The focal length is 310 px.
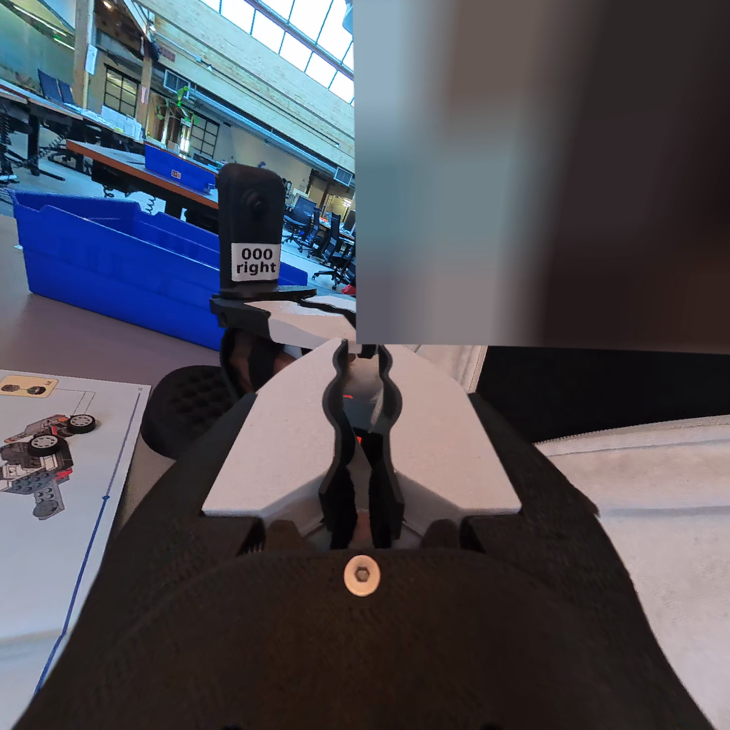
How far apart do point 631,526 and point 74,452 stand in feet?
1.140

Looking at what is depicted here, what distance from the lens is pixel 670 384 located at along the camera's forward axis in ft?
0.617

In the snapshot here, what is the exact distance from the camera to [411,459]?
73 mm

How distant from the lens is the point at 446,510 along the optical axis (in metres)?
0.064

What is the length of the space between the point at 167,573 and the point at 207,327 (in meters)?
0.357

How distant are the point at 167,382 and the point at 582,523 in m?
0.302

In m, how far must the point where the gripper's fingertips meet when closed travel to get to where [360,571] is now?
0.102

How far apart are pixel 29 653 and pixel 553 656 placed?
0.193 metres

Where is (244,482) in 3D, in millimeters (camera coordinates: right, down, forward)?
(-27, 26, 68)

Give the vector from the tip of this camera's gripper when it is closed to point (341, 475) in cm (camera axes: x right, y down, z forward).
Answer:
(-2.0, 10.7, 12.6)

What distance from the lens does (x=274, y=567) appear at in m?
0.050

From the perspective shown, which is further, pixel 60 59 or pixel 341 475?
pixel 60 59

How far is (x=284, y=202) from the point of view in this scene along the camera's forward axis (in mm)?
229

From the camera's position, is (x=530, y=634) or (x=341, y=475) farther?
(x=341, y=475)

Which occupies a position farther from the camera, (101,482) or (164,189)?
(164,189)

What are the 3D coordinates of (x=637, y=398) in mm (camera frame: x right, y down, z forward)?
(177, 22, 199)

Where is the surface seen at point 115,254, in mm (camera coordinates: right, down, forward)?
(-256, -114, 314)

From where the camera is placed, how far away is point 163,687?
39 millimetres

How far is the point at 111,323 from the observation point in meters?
0.346

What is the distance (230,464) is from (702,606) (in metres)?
0.226

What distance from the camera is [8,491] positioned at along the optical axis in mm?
167

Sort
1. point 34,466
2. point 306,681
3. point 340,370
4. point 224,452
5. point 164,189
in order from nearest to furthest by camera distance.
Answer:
point 306,681 → point 224,452 → point 340,370 → point 34,466 → point 164,189

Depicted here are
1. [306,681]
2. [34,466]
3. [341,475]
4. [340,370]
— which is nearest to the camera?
[306,681]

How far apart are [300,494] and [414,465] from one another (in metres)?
0.027

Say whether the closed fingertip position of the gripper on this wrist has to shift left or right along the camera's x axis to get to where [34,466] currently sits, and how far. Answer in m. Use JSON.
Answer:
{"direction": "left", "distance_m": 0.197}

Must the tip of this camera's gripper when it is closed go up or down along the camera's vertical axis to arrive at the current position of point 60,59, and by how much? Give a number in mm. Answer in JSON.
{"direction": "up", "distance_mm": 4589}

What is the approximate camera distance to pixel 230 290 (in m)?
0.230
